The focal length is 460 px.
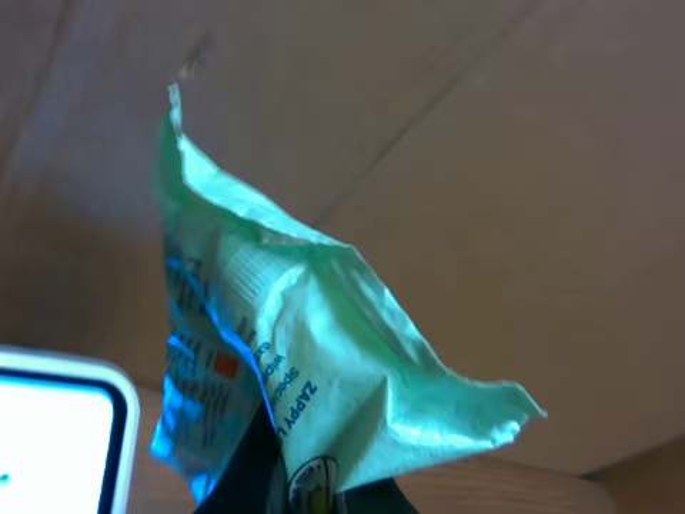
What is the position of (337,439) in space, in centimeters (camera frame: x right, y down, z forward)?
(-0.1, 2.7, 6.9)

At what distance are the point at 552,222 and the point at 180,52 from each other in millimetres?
236

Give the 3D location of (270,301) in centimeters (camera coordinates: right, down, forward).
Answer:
(-1.2, 0.7, 7.6)

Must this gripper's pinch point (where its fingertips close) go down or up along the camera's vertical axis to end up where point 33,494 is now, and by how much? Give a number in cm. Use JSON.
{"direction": "down", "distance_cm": 6.2}

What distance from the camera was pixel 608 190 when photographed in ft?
0.93

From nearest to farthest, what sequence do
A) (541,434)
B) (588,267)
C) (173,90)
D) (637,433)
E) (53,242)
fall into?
(173,90)
(53,242)
(588,267)
(541,434)
(637,433)

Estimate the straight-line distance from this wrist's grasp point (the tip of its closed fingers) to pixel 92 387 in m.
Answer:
0.16

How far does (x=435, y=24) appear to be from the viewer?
0.19 meters

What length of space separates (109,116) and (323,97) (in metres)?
0.10

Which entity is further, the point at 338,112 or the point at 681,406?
the point at 681,406

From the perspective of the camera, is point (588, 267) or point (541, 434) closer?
point (588, 267)

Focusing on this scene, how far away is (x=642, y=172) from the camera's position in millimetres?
278

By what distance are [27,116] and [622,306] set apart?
42.3 centimetres

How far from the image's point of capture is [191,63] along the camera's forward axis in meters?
0.19

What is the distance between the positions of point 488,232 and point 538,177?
44 mm

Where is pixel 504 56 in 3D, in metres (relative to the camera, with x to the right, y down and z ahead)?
(0.072, -0.090, 0.210)

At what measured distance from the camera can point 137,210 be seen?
0.23 meters

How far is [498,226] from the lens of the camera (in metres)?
0.29

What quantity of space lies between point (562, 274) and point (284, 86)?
0.809 ft

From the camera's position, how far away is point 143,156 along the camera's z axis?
0.699ft

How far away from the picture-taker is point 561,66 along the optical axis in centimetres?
21.8

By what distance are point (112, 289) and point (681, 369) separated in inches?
21.12

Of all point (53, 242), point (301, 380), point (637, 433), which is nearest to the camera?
point (301, 380)

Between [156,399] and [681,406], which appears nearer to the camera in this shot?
[156,399]

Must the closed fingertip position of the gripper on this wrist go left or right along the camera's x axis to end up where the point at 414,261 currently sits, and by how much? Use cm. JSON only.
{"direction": "right", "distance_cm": 5.2}

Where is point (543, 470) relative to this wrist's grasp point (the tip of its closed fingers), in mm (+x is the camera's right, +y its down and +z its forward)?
(258, 235, 502)

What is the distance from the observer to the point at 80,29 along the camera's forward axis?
169mm
